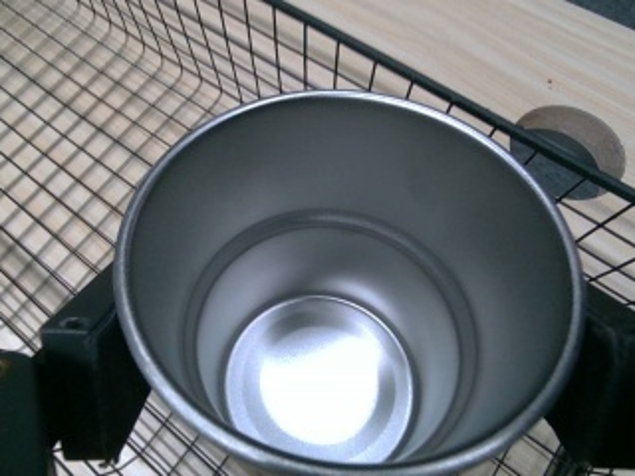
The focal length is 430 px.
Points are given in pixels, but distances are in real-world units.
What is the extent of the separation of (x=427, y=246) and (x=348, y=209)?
2.0 cm

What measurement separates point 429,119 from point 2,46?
249 mm

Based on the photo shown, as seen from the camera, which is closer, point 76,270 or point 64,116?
point 76,270

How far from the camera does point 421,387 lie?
108 mm

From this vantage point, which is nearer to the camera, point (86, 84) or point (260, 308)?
point (260, 308)

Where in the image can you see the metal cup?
(348, 288)

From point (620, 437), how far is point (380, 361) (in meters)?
0.06

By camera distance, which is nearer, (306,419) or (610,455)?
(610,455)

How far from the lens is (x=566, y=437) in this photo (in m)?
0.07

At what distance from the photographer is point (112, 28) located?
22.5 centimetres

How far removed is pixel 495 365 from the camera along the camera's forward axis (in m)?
0.08

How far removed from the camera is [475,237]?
0.299 ft

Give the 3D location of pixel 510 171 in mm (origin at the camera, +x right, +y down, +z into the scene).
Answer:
(35, -12, 81)

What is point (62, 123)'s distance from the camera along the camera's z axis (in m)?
0.20

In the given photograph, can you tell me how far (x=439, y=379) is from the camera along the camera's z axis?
101 millimetres

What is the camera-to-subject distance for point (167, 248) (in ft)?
0.27

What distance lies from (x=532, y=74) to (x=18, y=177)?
0.25 meters

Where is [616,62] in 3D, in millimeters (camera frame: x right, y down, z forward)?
(146, -86, 221)
